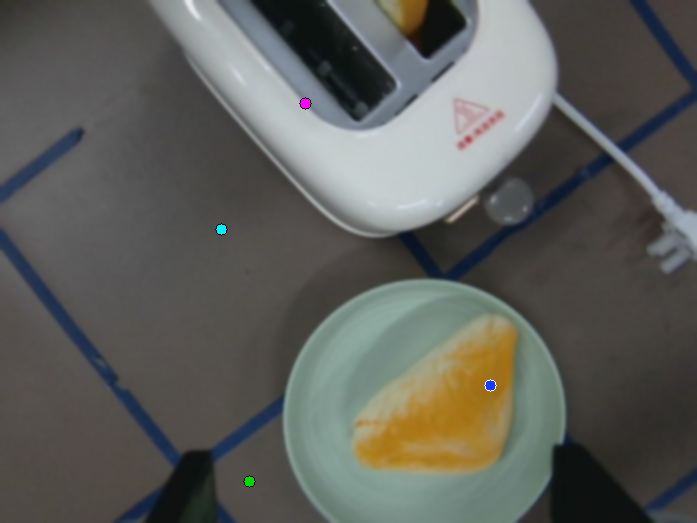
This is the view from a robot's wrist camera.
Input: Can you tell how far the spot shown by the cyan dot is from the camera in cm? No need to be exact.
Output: The spot shown by the cyan dot sits about 40 cm away.
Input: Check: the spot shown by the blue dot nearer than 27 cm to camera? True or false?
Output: false
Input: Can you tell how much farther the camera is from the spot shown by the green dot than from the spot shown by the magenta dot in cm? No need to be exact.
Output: It's 17 cm farther away.
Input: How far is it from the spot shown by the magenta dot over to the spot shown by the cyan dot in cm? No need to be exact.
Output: 18 cm or so.
